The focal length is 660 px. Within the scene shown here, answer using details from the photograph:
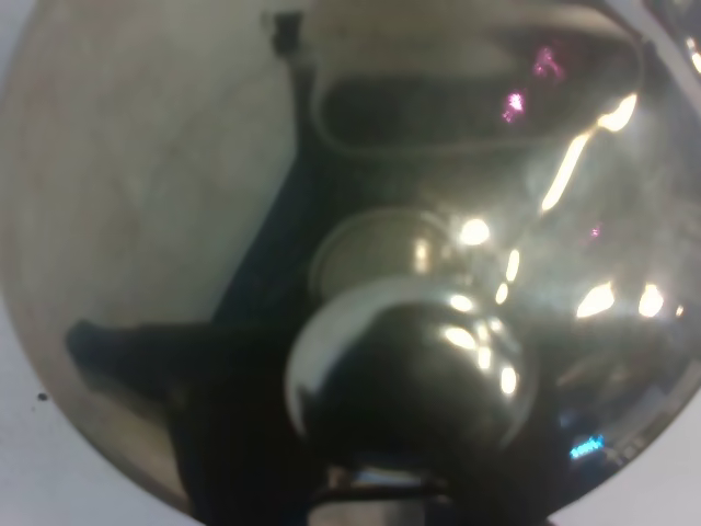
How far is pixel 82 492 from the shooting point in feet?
0.656

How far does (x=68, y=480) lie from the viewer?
0.198 metres

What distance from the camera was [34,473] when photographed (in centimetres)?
19.7

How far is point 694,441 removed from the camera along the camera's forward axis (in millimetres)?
208

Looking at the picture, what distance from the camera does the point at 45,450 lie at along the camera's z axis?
19.3 cm

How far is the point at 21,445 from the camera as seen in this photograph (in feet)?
0.629

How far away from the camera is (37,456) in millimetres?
194
